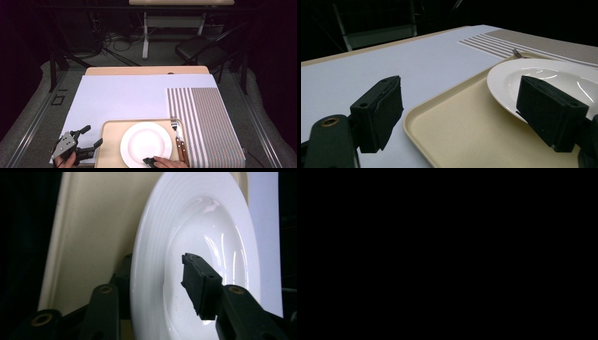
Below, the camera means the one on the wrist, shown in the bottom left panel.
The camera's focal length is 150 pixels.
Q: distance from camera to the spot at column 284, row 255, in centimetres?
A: approx. 151.3 centimetres
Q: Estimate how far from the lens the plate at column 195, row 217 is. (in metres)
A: approx. 0.162 metres
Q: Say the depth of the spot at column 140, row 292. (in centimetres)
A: approx. 7.3 centimetres
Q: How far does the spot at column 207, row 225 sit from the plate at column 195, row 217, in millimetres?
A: approx. 22 millimetres
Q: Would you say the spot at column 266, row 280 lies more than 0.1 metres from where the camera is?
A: yep
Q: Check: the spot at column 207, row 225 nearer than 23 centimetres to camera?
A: yep
